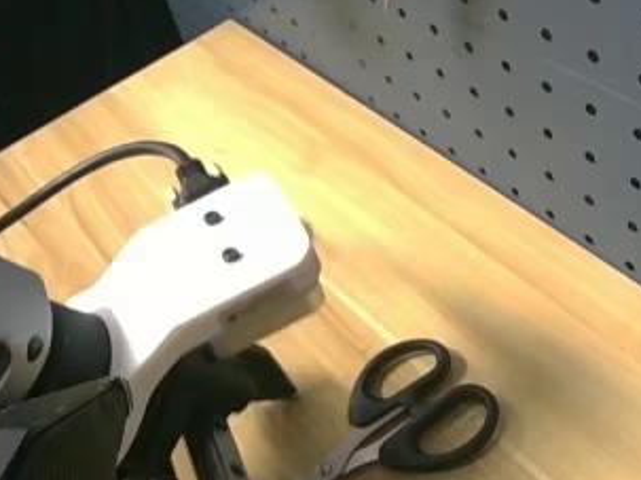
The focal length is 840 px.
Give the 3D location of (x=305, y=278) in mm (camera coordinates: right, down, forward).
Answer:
(-4, 13, 269)

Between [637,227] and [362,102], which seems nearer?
[637,227]

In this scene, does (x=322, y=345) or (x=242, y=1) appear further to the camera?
(x=242, y=1)

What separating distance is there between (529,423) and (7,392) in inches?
7.99

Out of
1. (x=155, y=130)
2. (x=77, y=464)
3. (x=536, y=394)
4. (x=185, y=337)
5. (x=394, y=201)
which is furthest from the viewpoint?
(x=155, y=130)

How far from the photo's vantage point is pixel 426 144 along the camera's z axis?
0.470m

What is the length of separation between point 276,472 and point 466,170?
19.2 cm

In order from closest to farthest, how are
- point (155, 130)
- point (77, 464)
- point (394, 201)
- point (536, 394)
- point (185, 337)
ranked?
point (77, 464) → point (185, 337) → point (536, 394) → point (394, 201) → point (155, 130)

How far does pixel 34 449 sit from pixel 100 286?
21.1cm

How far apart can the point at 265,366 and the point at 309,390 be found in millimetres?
31

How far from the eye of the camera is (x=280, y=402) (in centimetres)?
36.9

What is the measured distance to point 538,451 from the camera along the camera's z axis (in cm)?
32.2

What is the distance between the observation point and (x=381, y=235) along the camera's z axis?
0.424m

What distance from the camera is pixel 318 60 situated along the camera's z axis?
53.5 cm

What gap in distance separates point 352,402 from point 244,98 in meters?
0.258

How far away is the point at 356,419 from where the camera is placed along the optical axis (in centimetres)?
35.0

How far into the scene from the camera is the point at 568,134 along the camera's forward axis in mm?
349

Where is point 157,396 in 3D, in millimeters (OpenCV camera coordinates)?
(-53, 52, 272)

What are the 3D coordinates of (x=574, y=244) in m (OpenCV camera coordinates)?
(0.120, 0.003, 0.391)

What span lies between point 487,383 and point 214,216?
14.3 centimetres

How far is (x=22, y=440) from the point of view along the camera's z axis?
0.078 metres

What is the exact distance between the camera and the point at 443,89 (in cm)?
42.2
